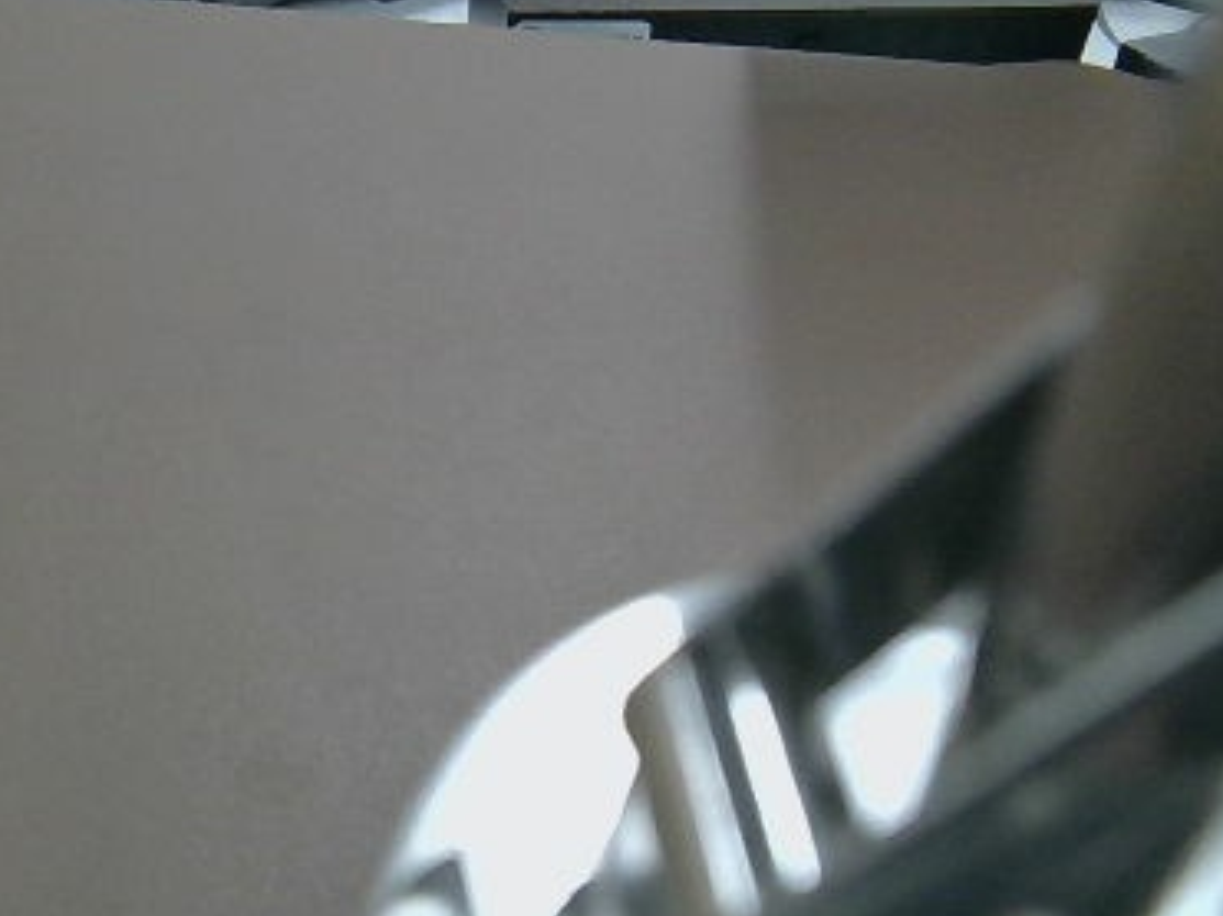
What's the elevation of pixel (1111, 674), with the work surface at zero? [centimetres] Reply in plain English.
Relative to the work surface, the height of pixel (1111, 674) is 12.2 centimetres.
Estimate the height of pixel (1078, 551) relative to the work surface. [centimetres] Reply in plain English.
Pixel (1078, 551) is 12.6 centimetres above the work surface.
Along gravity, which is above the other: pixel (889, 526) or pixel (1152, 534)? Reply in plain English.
Of pixel (889, 526) and pixel (1152, 534), pixel (1152, 534) is higher.
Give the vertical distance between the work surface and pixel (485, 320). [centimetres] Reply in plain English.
Measured up from the work surface, pixel (485, 320) is at 0.0 centimetres.
